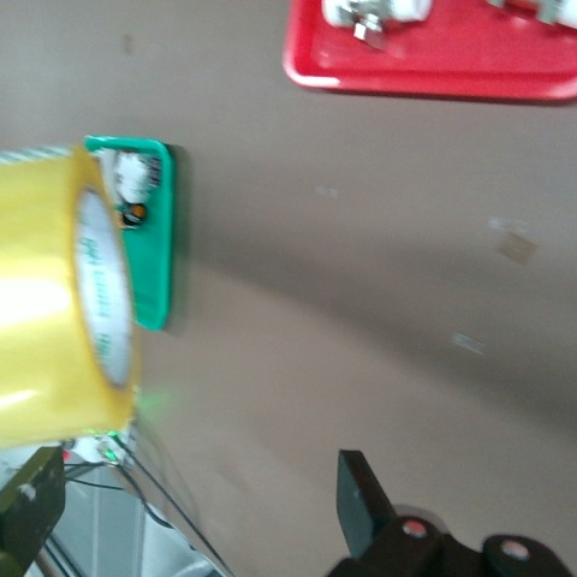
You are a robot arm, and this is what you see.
Judging by the wrist camera, the tool tip reaches alignment with the tape at (7, 305) by moving up.
Measured sideways from the fingers, the position of the tape at (7, 305) is 0.062m left.
